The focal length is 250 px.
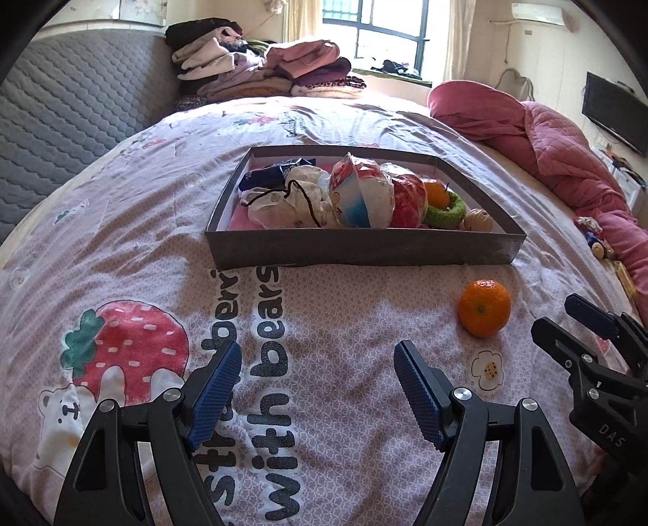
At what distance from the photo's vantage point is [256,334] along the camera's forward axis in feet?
0.459

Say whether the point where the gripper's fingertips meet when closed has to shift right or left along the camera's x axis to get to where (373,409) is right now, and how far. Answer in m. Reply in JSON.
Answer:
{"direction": "right", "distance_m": 0.029}

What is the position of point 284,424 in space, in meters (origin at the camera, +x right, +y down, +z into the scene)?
(-0.019, 0.075, 0.112)

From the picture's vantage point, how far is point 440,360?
13.9cm

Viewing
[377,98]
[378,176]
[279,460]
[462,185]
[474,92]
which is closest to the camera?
[279,460]

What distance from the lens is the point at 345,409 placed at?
119mm

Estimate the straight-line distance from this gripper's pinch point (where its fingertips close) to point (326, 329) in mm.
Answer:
18

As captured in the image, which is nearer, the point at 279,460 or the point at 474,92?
the point at 279,460

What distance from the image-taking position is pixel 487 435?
0.057m

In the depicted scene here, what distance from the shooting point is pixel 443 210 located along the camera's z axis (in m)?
0.240

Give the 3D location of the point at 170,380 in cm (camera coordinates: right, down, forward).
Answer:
(-8.6, 5.9, 11.7)

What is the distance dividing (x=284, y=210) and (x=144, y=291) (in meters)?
0.131

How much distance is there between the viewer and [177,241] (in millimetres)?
205

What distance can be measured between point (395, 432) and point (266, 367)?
0.079m

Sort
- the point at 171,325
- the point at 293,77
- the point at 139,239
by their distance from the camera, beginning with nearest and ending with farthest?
1. the point at 171,325
2. the point at 139,239
3. the point at 293,77

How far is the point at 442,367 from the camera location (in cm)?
13.5

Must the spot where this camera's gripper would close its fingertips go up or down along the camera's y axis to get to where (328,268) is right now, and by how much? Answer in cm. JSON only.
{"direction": "up", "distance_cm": 4.2}

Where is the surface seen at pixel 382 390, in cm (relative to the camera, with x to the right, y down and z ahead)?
(3.4, 6.3, 12.6)

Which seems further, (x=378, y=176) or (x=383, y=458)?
(x=378, y=176)

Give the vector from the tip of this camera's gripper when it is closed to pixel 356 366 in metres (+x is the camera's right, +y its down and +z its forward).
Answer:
(0.021, 0.015, 0.003)

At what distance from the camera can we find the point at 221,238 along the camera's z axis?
168 mm

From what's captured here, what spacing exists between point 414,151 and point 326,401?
493 mm

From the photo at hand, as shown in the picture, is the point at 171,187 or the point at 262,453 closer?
the point at 262,453

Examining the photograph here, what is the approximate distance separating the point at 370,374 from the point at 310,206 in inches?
5.05

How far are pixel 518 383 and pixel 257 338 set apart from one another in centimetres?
18.2

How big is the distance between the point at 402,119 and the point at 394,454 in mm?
780

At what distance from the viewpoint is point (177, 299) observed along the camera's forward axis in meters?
0.162
